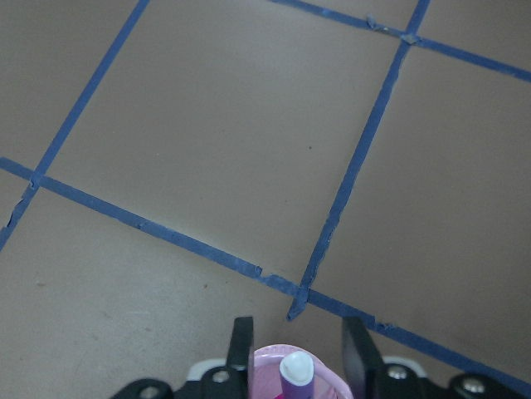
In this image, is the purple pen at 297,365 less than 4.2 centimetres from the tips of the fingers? Yes.
